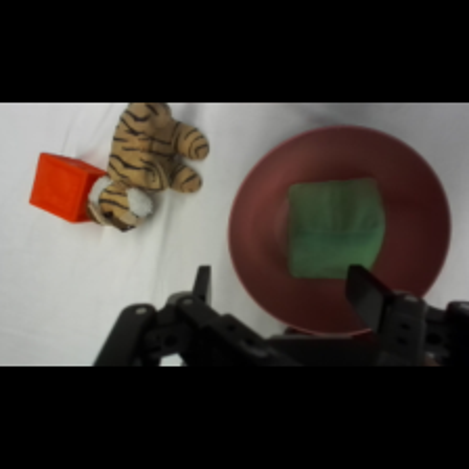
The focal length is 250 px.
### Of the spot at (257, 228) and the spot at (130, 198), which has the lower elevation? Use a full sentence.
Of the spot at (257, 228) and the spot at (130, 198), the spot at (257, 228) is lower.

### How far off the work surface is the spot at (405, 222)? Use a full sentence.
The spot at (405, 222) is 1.0 inches above the work surface.

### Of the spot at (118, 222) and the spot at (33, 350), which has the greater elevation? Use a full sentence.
Of the spot at (118, 222) and the spot at (33, 350), the spot at (118, 222) is higher.

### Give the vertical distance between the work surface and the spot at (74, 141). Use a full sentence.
Relative to the work surface, the height of the spot at (74, 141) is 0.0 inches.

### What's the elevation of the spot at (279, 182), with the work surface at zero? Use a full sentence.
Measured up from the work surface, the spot at (279, 182) is at 0.8 inches.

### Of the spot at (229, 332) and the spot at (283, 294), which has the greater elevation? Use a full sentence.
Of the spot at (229, 332) and the spot at (283, 294), the spot at (229, 332) is higher.

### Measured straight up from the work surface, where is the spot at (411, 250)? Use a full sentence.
Measured up from the work surface, the spot at (411, 250) is at 1.3 inches.

